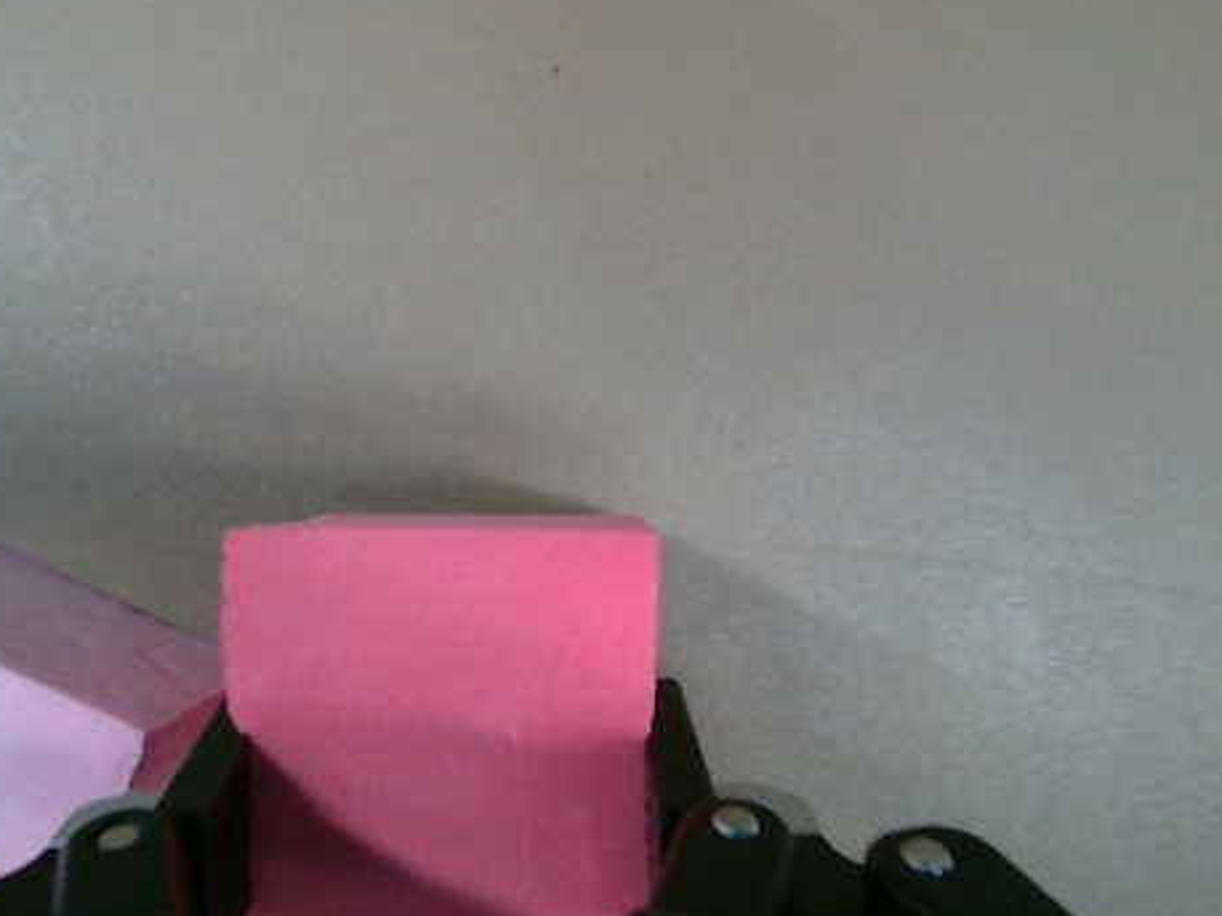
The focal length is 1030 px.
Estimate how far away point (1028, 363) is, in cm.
20.9
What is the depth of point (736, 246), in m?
0.215
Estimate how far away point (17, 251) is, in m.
0.222
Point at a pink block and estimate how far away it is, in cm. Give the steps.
Location: (443, 675)
Opposite edges: (259, 752), (642, 752)
Apparent size = 642 - 259 = 383 px
Physical size ≈ 5.0 cm
Depth = focal length × physical size / apparent size = 1030 × 5.0 / 383 = 13.4 cm
